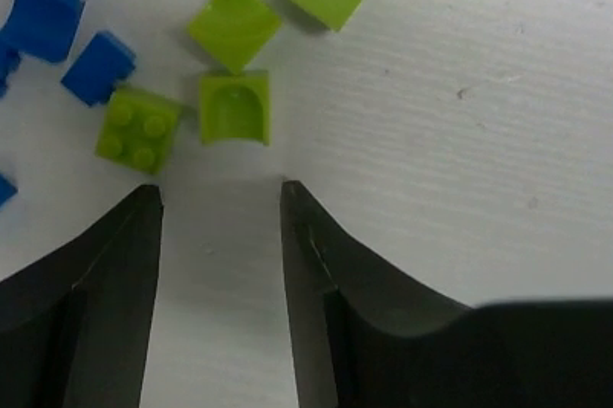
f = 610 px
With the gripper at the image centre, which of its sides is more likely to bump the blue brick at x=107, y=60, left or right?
left
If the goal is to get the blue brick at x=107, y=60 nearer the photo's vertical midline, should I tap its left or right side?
left
